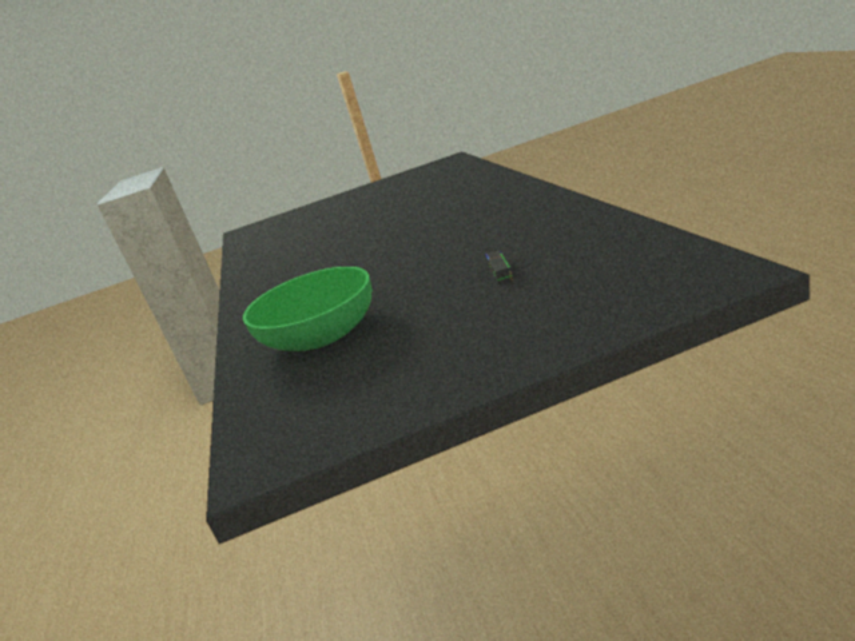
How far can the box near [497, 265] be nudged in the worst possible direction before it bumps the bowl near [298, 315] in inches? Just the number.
6
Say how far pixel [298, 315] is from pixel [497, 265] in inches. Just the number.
10
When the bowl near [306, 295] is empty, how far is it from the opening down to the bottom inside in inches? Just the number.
2
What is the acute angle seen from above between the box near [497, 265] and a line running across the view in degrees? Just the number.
84
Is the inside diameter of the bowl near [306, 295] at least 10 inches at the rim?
no
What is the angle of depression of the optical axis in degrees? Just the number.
25
